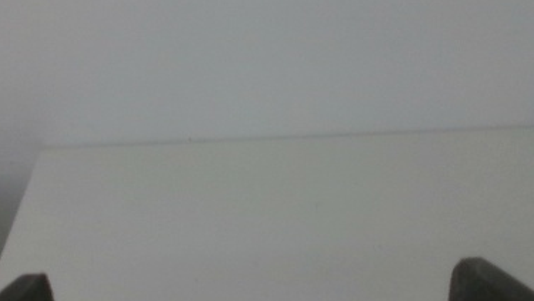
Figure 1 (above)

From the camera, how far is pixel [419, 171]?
~645mm
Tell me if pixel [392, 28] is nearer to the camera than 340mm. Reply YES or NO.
NO
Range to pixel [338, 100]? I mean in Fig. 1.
~677mm
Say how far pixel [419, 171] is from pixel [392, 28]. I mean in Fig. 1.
~144mm
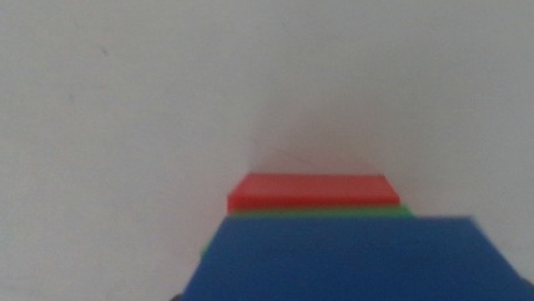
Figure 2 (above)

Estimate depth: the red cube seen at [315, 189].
~218mm
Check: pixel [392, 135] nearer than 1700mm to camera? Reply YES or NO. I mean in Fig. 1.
YES
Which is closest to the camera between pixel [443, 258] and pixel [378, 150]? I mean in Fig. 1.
Pixel [443, 258]
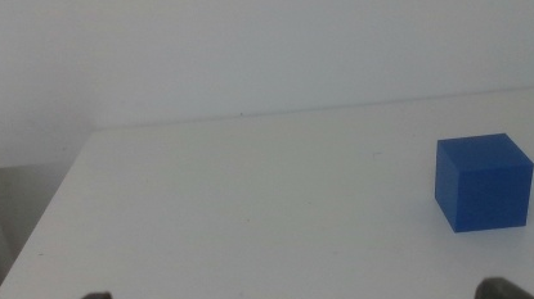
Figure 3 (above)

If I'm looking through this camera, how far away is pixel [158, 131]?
~625mm
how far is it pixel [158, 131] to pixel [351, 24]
~228mm
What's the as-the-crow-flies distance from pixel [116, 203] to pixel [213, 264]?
~137mm
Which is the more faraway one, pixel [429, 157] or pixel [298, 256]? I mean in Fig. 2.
Pixel [429, 157]
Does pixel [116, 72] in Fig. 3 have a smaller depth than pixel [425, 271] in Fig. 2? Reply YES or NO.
NO
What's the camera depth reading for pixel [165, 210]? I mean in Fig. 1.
~608mm
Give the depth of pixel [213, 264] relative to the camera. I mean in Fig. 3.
~398mm
